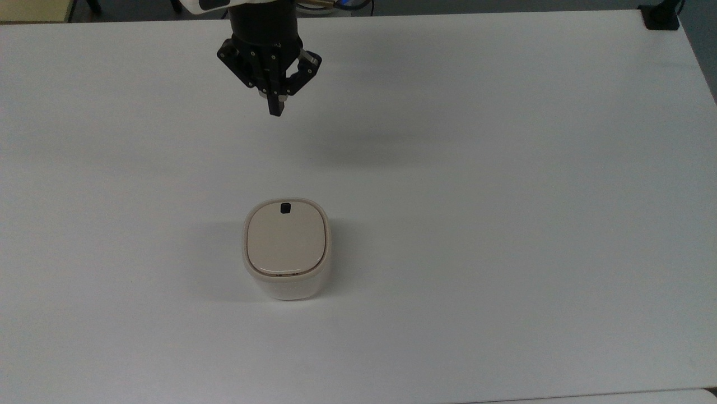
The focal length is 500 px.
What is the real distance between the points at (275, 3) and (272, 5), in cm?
0.4
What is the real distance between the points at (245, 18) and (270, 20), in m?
0.027
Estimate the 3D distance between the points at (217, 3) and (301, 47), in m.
0.123
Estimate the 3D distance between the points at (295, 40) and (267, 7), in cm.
6.0
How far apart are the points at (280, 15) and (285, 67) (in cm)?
7.6
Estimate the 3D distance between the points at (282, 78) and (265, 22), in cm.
11.4
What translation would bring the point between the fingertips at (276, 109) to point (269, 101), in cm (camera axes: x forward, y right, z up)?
-2.5, -0.5, 0.6
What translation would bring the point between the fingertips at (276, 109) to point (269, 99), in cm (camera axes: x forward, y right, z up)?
-2.7, -0.6, 0.8
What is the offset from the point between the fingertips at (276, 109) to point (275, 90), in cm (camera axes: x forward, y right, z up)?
-4.5, 0.6, 1.6
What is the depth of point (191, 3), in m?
0.473
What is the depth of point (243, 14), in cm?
52.1
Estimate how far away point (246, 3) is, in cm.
52.3
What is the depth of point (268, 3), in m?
0.523
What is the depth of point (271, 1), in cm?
52.5
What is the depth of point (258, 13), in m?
0.517
